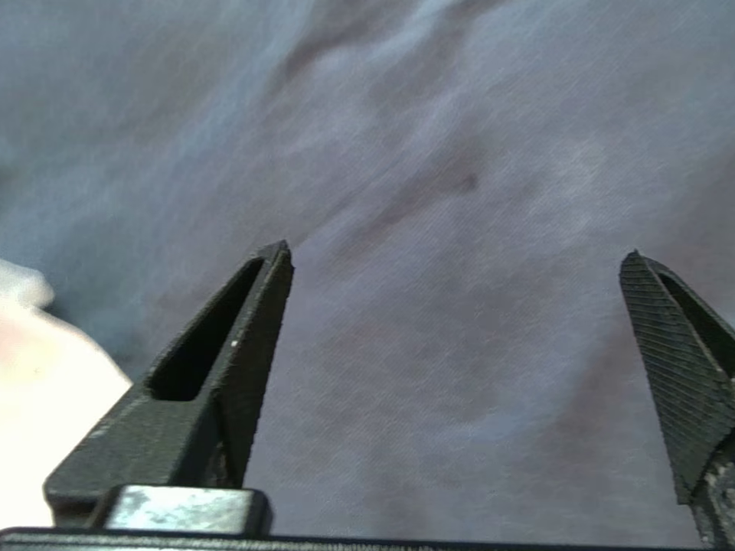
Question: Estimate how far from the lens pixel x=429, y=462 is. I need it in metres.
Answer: 0.15

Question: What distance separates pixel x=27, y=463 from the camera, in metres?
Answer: 0.17

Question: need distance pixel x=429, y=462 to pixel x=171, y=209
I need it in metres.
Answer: 0.13

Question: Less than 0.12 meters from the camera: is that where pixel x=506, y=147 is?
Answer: Nope.

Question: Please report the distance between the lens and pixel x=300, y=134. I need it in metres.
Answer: 0.18

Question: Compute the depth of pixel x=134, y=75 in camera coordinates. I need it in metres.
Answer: 0.18

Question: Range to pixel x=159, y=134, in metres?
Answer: 0.19

